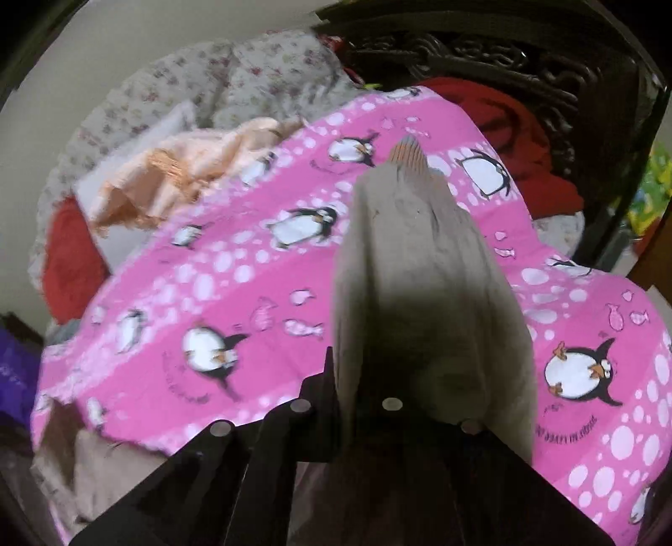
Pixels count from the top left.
distance from camera to the surface at <232, 122>	18.8in
the surface at <255, 262> depth from viewpoint	6.6in
range the surface at <213, 177> to the surface at <255, 262>	11.6in
